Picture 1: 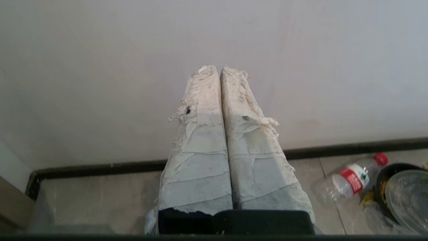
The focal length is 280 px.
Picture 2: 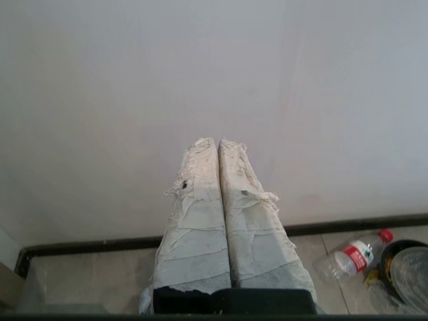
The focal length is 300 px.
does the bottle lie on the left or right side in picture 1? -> Right
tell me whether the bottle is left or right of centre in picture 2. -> Right
